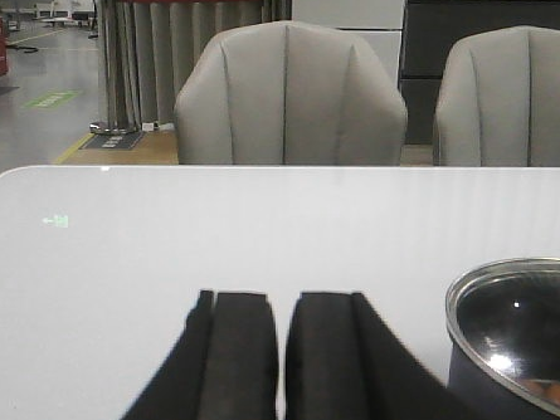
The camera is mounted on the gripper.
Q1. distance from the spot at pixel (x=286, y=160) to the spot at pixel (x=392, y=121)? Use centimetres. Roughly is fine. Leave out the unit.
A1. 24

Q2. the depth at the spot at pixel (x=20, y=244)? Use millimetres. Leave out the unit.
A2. 619

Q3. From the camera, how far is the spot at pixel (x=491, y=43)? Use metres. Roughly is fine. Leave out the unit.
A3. 1.27

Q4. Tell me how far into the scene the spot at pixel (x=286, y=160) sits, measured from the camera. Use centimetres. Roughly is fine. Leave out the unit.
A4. 131

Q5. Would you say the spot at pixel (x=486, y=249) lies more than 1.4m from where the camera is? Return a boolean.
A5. False

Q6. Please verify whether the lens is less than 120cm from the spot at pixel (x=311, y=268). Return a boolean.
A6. True

